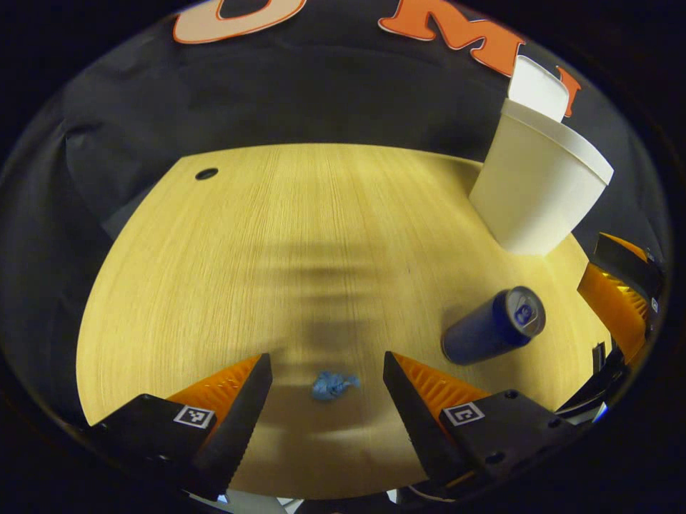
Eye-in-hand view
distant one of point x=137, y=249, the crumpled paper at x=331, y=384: point x=137, y=249
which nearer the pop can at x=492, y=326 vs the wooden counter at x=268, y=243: the pop can
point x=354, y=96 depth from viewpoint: 34 centimeters
